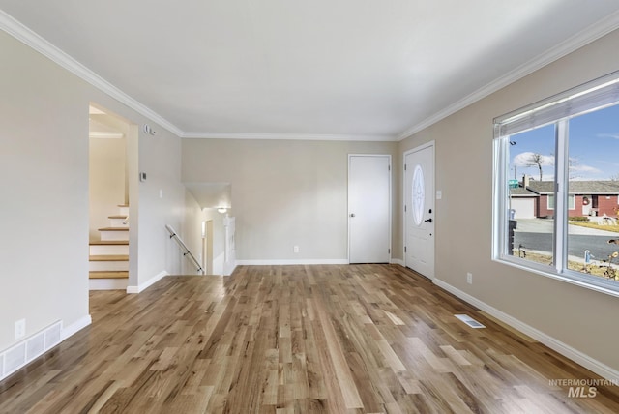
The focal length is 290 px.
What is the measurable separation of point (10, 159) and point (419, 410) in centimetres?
323

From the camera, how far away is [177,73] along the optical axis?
9.38 feet

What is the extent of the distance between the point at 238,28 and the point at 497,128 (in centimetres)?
274

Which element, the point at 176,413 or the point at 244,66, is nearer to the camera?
the point at 176,413

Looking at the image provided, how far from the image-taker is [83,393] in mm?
1854

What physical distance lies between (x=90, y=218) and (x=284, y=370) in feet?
16.3

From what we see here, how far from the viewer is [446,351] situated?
7.75 feet

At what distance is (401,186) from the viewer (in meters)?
5.51

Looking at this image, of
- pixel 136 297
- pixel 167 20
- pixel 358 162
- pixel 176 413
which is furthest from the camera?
pixel 358 162

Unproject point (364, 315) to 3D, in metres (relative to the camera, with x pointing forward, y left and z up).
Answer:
(3.11, -0.59, -1.18)

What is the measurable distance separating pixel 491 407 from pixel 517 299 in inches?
56.6

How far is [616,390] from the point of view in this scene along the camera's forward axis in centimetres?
188

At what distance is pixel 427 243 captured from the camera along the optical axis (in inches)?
182

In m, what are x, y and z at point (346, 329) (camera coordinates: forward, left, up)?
(2.79, -0.36, -1.19)

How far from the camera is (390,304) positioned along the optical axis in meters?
3.47

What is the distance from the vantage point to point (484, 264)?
10.7 ft

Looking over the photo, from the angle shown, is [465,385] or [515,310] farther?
[515,310]

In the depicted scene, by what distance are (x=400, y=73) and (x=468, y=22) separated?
0.87 m

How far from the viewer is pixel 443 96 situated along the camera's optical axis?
137 inches

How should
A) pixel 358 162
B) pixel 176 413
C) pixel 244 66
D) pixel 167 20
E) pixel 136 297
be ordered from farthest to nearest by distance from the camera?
pixel 358 162 > pixel 136 297 > pixel 244 66 > pixel 167 20 > pixel 176 413

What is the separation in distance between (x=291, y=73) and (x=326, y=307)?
2.58m

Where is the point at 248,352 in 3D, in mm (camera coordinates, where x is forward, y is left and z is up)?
(2348, 503, -1193)

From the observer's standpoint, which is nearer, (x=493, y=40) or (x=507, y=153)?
(x=493, y=40)
